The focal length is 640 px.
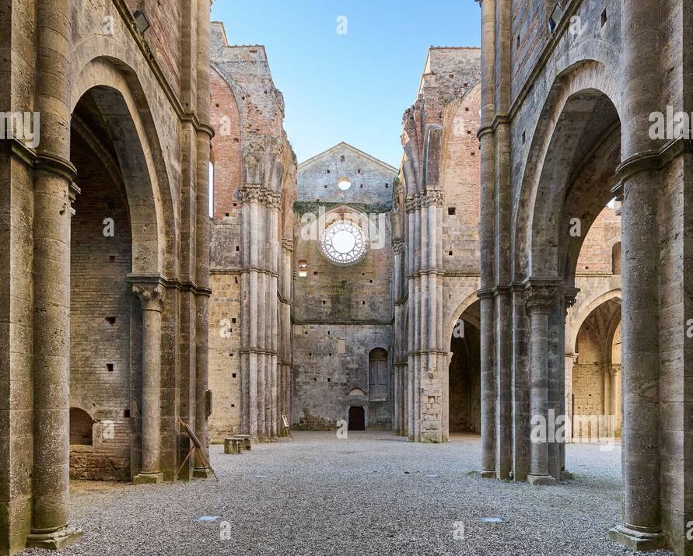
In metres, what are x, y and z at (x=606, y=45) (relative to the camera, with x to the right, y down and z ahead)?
(3.66, -3.28, 9.00)

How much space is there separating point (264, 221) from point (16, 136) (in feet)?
68.9

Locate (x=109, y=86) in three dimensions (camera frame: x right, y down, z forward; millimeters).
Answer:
(-3922, -3163, 10514)

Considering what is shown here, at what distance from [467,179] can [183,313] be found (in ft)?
57.6

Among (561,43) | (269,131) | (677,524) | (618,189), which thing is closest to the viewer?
(677,524)

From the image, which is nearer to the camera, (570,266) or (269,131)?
(570,266)

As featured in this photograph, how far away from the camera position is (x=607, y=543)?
7.76 meters

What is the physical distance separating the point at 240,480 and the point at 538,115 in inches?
385

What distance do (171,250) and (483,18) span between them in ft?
31.5

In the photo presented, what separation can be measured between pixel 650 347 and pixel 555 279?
596 centimetres

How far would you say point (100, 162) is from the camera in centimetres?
1339

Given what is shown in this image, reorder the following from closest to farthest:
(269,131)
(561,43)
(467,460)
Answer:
(561,43), (467,460), (269,131)

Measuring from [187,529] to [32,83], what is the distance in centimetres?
593

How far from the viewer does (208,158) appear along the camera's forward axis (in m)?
16.2

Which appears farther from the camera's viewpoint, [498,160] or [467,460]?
[467,460]

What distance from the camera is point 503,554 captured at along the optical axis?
24.3 ft

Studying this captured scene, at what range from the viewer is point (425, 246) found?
2786 centimetres

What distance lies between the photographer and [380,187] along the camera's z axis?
1582 inches

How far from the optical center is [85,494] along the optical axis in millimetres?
11497

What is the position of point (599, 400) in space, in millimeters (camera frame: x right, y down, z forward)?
(12166, 5870, 31109)

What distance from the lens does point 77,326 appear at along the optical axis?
13485mm

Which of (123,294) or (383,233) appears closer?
(123,294)

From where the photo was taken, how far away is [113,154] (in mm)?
13474
